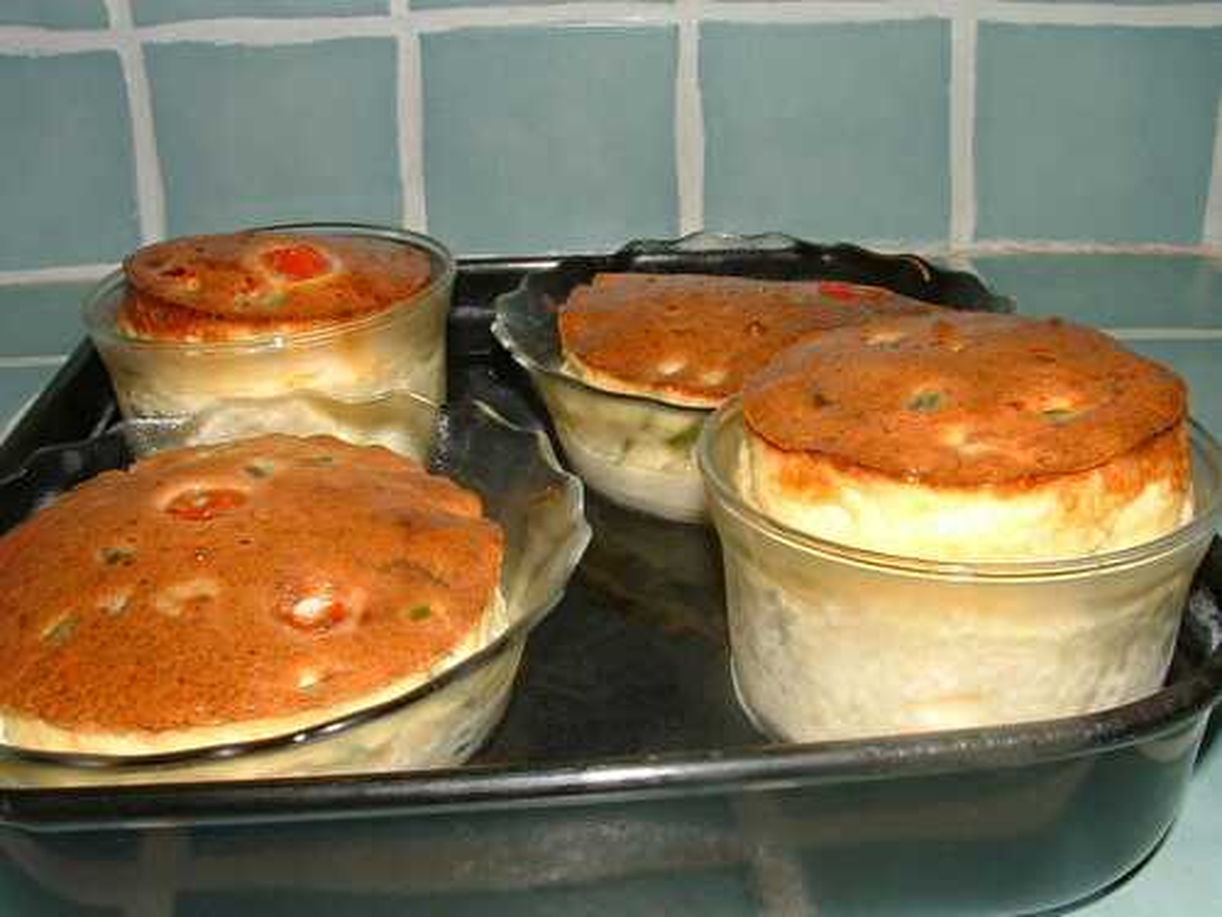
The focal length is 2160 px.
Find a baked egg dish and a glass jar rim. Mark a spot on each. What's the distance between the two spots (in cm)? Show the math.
Baked egg dish: at (670, 368), depth ≈ 55.5 cm
Glass jar rim: at (277, 341), depth ≈ 55.2 cm
Offset across the image ≈ 10.1 cm
Depth offset = 55.5 − 55.2 = 0.3 cm
Distance = √(offset across the image² + depth offset²) = √(10.1² + 0.3²) = 10.1 cm
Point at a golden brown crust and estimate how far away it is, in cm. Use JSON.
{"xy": [964, 397], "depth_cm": 45.7}
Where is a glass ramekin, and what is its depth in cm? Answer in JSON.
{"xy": [284, 355], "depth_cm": 55.5}
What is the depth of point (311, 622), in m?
0.461
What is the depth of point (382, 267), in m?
0.591
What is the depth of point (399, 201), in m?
0.685
